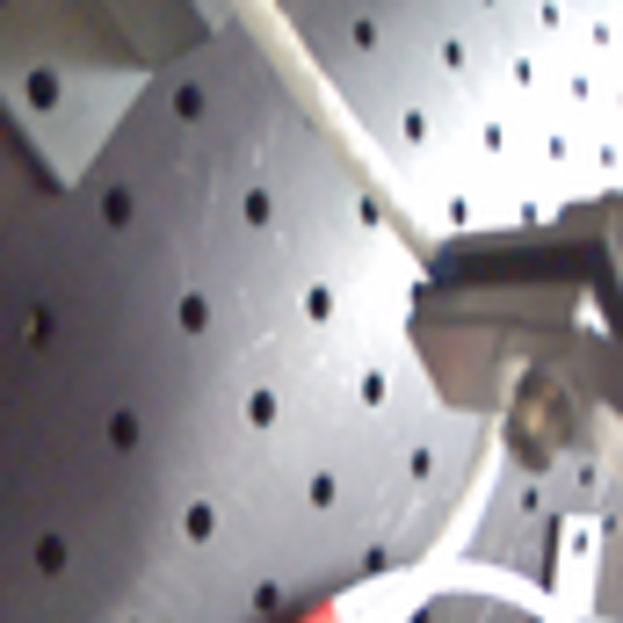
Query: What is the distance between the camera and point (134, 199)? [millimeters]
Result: 157 millimeters
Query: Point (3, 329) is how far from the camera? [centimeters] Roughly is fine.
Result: 14 centimeters
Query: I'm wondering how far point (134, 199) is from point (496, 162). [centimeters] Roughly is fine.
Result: 12 centimeters
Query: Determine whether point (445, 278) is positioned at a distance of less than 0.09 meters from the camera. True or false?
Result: False
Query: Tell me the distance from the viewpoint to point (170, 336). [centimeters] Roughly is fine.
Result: 16 centimeters
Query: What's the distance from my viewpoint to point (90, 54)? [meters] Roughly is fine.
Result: 0.15 meters
